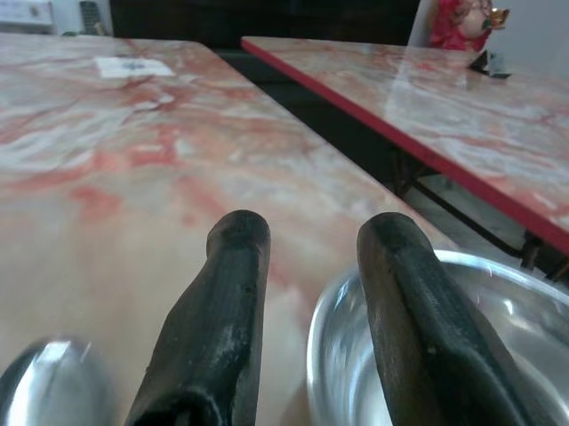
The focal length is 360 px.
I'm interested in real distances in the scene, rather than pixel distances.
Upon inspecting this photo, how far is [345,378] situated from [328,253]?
0.106 meters

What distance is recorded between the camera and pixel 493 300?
0.183m

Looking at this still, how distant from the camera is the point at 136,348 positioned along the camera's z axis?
6.69 inches

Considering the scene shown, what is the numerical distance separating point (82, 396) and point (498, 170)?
0.398 m

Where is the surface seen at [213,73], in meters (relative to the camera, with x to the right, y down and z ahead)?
(-0.117, -0.216, 0.565)

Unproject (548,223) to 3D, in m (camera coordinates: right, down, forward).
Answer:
(0.222, 0.010, 0.309)

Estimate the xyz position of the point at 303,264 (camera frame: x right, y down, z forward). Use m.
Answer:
(0.009, 0.034, 0.233)

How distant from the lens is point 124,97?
0.431 metres

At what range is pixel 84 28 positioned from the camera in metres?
0.993

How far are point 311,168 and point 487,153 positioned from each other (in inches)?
8.62

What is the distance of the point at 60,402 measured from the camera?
0.132 metres

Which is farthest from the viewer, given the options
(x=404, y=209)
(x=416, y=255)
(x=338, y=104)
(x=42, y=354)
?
(x=338, y=104)

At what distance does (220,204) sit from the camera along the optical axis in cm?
27.4

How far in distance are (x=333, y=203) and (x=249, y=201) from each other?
6.9cm

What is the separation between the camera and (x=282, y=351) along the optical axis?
0.591 ft

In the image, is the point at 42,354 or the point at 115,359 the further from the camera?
the point at 115,359

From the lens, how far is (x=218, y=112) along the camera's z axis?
43.0 cm

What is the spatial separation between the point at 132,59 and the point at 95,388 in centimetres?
55.4

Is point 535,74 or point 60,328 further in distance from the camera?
point 535,74

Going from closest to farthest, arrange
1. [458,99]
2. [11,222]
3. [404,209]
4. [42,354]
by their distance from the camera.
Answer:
[42,354], [11,222], [404,209], [458,99]

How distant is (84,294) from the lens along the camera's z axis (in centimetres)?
19.2

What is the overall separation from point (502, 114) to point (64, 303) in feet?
2.030

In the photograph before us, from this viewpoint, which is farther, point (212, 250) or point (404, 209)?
point (404, 209)
